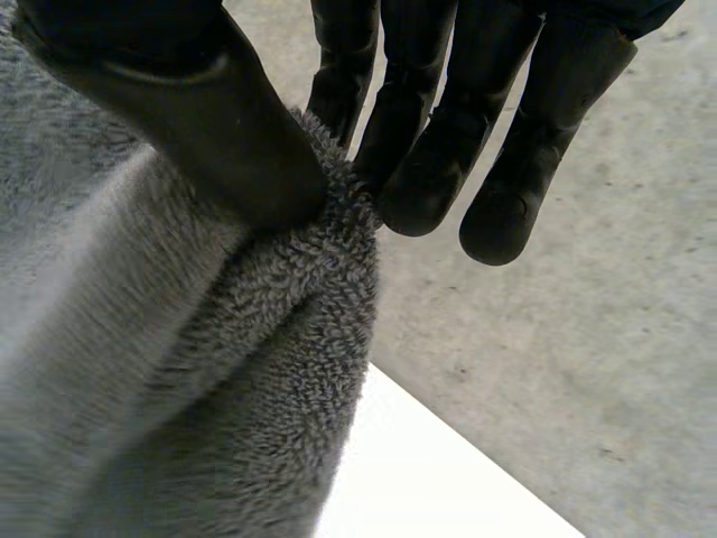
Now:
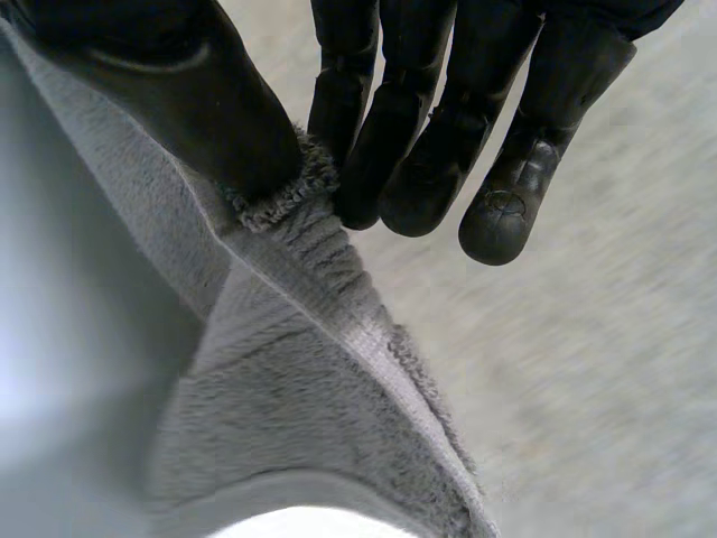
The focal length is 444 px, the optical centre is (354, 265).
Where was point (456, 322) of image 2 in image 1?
[512, 342]
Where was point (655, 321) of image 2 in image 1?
[707, 278]
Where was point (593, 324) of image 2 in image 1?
[646, 301]
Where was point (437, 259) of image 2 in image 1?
[472, 288]
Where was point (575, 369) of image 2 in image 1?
[646, 350]
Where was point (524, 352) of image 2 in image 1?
[589, 350]
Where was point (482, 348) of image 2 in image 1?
[546, 359]
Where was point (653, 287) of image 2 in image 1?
[691, 247]
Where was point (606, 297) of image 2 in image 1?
[648, 271]
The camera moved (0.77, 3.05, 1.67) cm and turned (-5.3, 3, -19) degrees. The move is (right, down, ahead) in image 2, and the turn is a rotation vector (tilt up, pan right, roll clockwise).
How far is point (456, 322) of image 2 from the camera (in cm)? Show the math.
Same point in image 1: (512, 342)
Lens distortion: small
Without the rotation = (512, 342) rotated by (5.3, -3, 19) degrees = (459, 342)
Parallax in y = 342 - 322 = 20 px
Pixels from centre = 342 - 265 = 77 px
Depth = (focal length * move down - pixels from centre * move ahead) / parallax = (444 * 3.05 - 77 * 1.67) / 20 = (1354.2 - 128.59) / 20 = 1225.61 / 20 = 61.3 cm
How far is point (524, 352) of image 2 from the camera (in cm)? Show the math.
Same point in image 1: (589, 350)
Lens distortion: small
Without the rotation = (589, 350) rotated by (5.3, -3, 19) degrees = (524, 372)
Parallax in y = 372 - 352 = 20 px
Pixels from centre = 372 - 265 = 107 px
Depth = (focal length * move down - pixels from centre * move ahead) / parallax = (444 * 3.05 - 107 * 1.67) / 20 = (1354.2 - 178.69) / 20 = 1175.51 / 20 = 58.8 cm
